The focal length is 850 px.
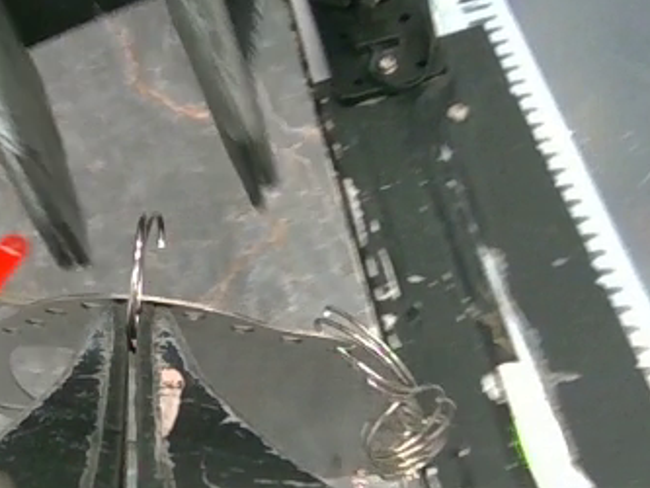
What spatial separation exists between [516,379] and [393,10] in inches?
9.78

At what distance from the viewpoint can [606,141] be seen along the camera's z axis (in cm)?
51.3

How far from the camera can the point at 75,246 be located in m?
0.127

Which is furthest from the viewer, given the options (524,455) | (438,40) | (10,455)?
(438,40)

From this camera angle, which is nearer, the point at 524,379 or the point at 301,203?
the point at 524,379

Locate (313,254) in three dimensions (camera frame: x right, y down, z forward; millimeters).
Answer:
(-9, 6, 502)

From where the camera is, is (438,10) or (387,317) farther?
(438,10)

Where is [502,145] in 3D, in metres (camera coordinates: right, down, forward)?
(0.099, -0.057, 0.519)

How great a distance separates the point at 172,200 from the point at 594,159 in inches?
9.61

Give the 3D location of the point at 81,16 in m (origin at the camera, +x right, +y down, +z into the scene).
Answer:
(-0.055, -0.052, 0.183)

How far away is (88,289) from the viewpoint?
1.669 ft

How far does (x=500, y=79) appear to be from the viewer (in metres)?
0.540

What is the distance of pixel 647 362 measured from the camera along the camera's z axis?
0.453 m

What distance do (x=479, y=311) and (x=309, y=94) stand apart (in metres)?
0.180

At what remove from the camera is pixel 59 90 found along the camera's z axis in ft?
1.921

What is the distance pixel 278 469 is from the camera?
0.082 metres

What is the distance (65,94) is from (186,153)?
0.369ft

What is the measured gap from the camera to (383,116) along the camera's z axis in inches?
21.22

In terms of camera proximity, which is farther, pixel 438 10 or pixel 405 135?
pixel 438 10

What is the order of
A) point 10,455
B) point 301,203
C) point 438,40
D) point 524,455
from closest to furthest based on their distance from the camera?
point 10,455
point 524,455
point 301,203
point 438,40

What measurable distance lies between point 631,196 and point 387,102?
0.146 meters

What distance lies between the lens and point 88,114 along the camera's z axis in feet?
1.881

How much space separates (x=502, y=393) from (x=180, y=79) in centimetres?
29.2
